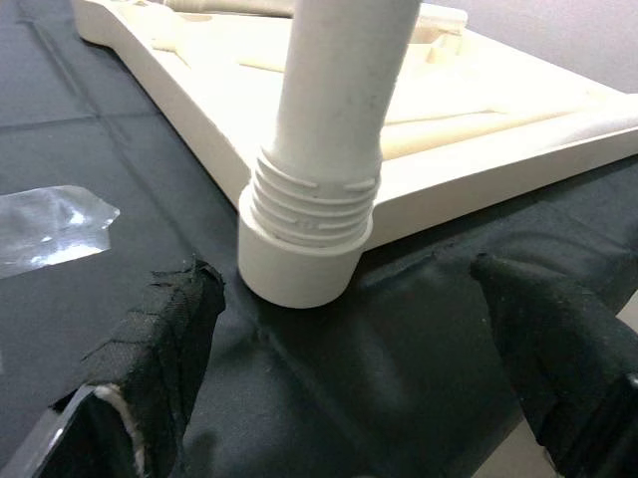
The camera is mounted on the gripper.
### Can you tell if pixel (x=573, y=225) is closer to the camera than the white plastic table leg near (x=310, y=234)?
No.

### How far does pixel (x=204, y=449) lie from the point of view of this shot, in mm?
It's 127 millimetres away.

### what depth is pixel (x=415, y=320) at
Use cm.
Roughly 18.6 centimetres from the viewpoint.

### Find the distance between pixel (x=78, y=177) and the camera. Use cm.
Looks like 21.7 centimetres.

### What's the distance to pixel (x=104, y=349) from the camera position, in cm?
It's roughly 6.4 centimetres from the lens.

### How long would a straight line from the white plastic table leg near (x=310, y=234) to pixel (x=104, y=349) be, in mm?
I get 84 millimetres.

